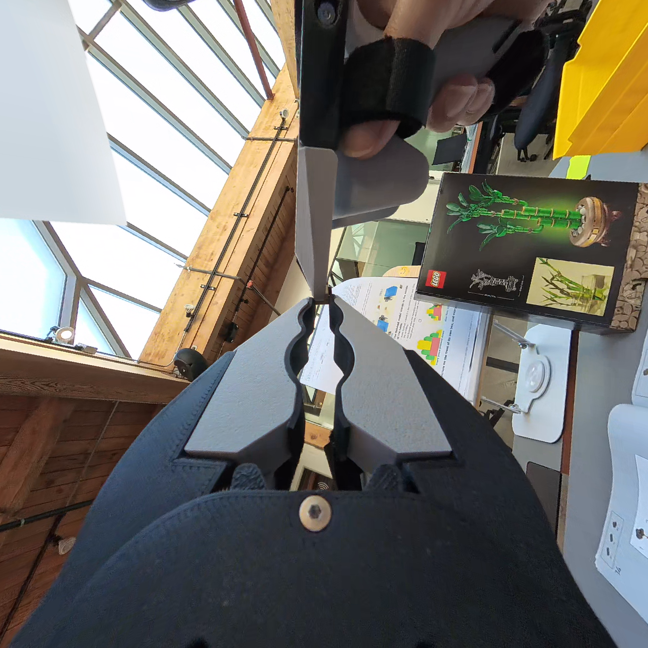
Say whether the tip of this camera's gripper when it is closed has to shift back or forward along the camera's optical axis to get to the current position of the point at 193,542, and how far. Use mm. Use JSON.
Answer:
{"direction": "back", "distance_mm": 106}

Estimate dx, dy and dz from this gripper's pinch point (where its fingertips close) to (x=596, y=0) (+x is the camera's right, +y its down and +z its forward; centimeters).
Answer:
(221.1, -260.9, 205.2)

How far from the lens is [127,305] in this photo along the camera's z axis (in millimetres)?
3505

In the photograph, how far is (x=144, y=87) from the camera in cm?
347.9

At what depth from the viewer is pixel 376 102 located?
9.8 centimetres

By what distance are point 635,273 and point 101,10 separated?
220.50 inches

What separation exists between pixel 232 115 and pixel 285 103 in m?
0.92

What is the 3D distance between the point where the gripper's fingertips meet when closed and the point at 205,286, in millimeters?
3791

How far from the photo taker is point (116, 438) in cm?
282.2

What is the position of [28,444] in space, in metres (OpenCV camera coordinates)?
(-2.165, 0.882, 1.992)

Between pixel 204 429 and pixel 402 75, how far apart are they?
13.9 cm

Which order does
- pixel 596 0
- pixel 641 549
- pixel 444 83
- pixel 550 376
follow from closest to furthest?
pixel 444 83, pixel 641 549, pixel 550 376, pixel 596 0

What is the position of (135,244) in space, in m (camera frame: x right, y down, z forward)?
(-2.477, -1.045, 3.573)

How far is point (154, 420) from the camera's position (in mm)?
72

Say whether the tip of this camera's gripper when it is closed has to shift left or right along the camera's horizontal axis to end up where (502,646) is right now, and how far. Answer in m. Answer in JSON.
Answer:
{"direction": "right", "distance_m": 0.025}

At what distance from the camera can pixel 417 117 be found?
108mm

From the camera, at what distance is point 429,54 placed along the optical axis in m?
0.10

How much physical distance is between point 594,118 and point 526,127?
2238 mm

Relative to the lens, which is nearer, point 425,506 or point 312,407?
point 425,506

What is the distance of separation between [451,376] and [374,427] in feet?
1.52

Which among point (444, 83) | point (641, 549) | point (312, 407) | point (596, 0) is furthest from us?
point (312, 407)

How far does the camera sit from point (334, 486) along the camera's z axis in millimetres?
4207

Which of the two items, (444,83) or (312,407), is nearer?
(444,83)

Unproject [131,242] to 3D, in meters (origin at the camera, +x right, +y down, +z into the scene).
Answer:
(-2.499, -1.053, 3.529)

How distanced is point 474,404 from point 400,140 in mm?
437

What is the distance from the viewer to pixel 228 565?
0.145ft
